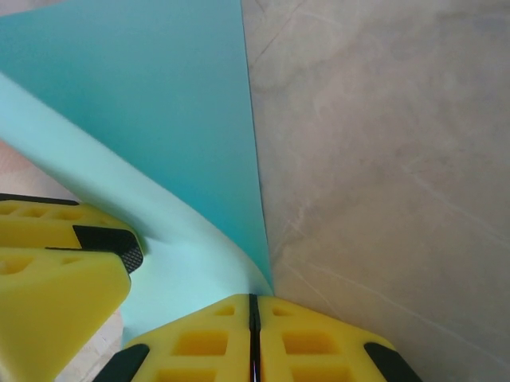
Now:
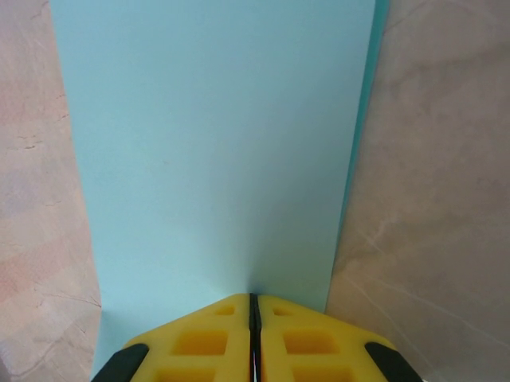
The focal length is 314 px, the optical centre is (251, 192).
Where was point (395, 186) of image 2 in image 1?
[303, 174]
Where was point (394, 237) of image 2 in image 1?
[312, 221]
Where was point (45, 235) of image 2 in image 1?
hidden
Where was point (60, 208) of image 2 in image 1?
hidden
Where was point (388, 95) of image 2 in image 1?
[281, 95]
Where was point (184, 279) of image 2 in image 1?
[168, 279]
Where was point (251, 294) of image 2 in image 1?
on the gripper
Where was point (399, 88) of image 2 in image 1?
[287, 89]
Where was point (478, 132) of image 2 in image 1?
[351, 119]
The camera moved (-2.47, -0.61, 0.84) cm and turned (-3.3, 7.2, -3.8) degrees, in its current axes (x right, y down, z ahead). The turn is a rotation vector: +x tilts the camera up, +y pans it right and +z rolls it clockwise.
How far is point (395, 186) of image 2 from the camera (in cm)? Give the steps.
In image 1: (303, 174)
Lens distortion: small
Without the rotation = (303, 174) rotated by (3.3, -7.2, 3.8) degrees = (265, 158)
Parallax in x = 265 - 395 = -130 px
Pixels from centre = 265 - 251 = 14 px
Depth = (focal length · move right - pixels from centre · move ahead) / parallax = (314 · (-2.47) - 14 · 0.84) / (-130) = (-775.58 - 11.76) / (-130) = -787.34 / (-130) = 6.1 cm
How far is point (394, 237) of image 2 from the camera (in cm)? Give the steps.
In image 1: (312, 221)
Lens distortion: small
Without the rotation = (312, 221) rotated by (3.3, -7.2, 3.8) degrees = (270, 205)
Parallax in x = 270 - 394 = -124 px
Pixels from centre = 270 - 251 = 19 px
Depth = (focal length · move right - pixels from centre · move ahead) / parallax = (314 · (-2.47) - 19 · 0.84) / (-124) = (-775.58 - 15.96) / (-124) = -791.54 / (-124) = 6.4 cm
